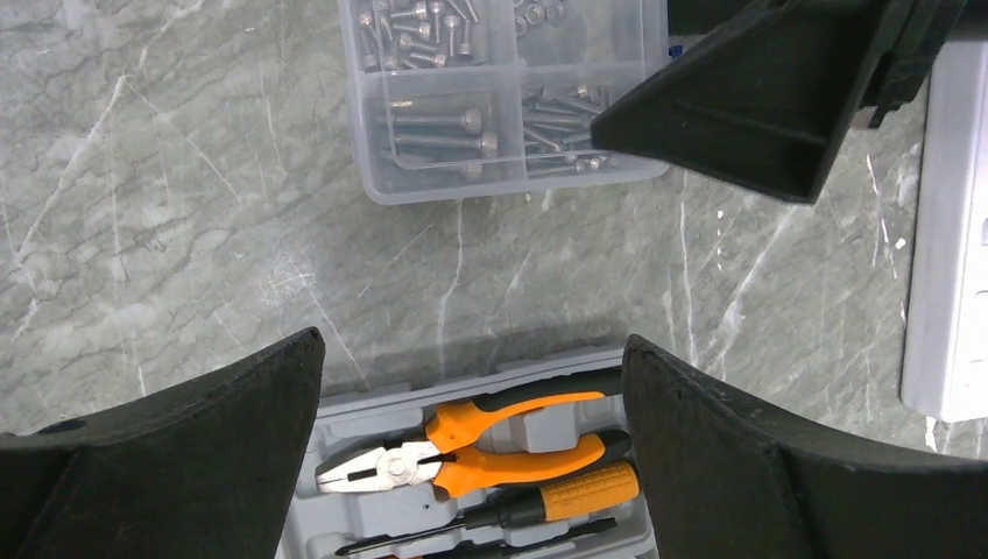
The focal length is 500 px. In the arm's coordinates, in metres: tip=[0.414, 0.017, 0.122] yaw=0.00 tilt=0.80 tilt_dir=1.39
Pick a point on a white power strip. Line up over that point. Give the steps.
White power strip: at (945, 367)
Spot straight below the gripper: (441, 293)
Gap right in the picture ≈ 0.295 m
Gap up in the picture ≈ -0.044 m
Picture right, in the arm's axes = (cos(yaw), sin(yaw)) = (cos(0.00), sin(0.00)) = (1.000, 0.000)
Picture up, in the arm's axes = (-sin(yaw), cos(yaw)) = (0.000, 1.000)
Move = gap right * picture right + gap up * picture up = 0.295 * (1.000, 0.000) + (-0.044) * (0.000, 1.000) = (0.295, -0.044) m
Target = tip + move = (0.414, 0.017) + (0.295, -0.044) = (0.709, -0.027) m
Distance to move = sqrt(0.295^2 + (-0.044)^2) = 0.298 m
Already lined up (within 0.02 m)? 0.298 >= 0.02, so no
